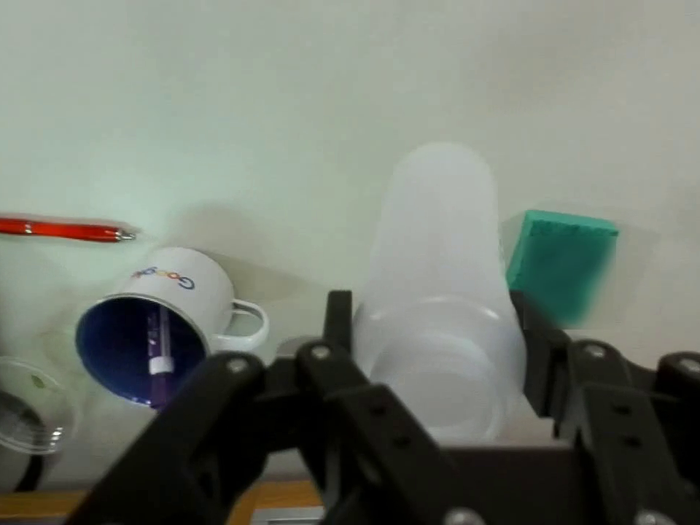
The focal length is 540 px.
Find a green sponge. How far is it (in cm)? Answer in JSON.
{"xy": [560, 265], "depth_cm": 39.6}
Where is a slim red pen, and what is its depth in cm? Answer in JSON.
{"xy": [57, 230], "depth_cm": 42.3}
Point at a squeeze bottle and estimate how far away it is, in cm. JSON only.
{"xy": [440, 219], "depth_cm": 19.5}
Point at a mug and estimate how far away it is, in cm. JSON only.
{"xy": [195, 295], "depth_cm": 38.5}
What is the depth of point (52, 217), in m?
0.43
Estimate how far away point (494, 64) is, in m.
0.35
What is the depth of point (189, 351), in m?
0.41
